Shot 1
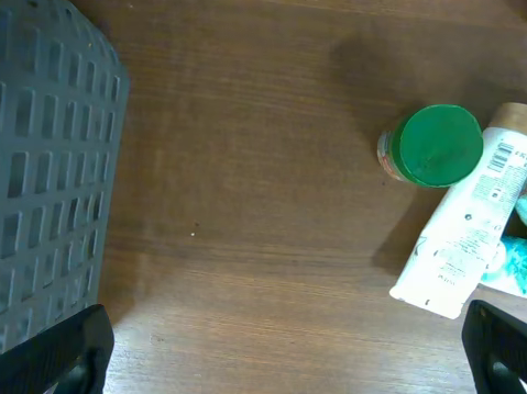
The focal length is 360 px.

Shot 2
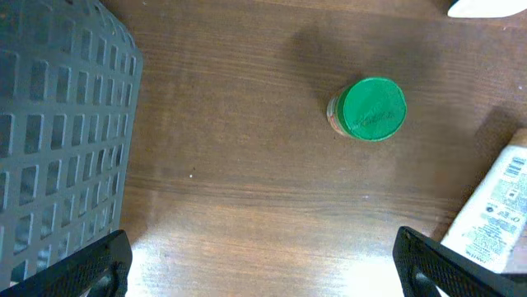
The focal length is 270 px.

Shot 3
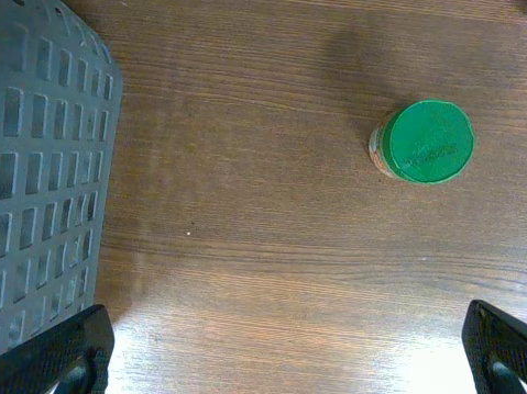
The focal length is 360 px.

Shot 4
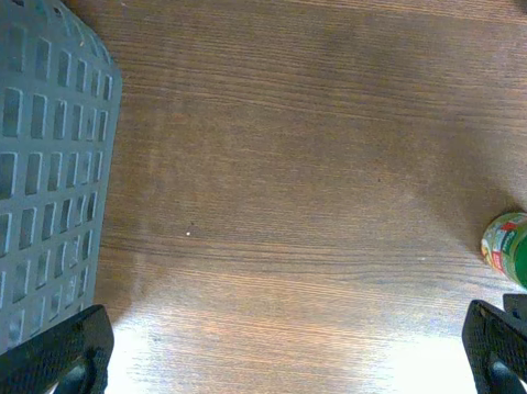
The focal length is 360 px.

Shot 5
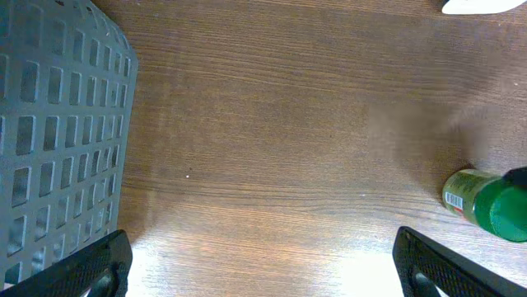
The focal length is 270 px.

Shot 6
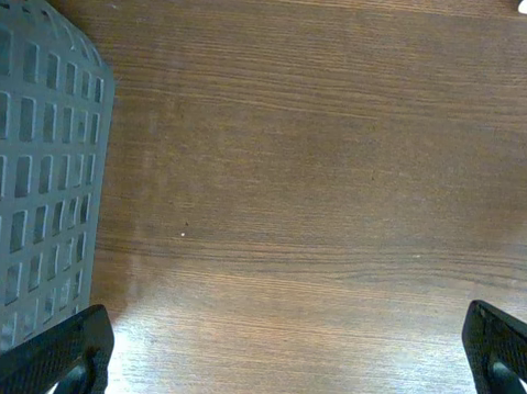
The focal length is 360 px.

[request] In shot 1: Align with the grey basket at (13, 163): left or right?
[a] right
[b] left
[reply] [b]
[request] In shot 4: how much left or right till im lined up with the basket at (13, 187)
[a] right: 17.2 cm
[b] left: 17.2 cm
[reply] [b]
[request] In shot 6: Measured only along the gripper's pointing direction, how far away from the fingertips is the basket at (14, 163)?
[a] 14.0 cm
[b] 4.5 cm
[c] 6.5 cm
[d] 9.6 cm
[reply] [a]
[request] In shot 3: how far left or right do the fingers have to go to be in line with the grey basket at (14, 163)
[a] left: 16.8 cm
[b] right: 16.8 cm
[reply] [a]
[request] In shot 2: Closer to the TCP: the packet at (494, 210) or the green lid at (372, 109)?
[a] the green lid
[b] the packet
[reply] [a]
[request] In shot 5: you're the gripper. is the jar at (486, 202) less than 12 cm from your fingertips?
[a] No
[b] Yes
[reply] [a]
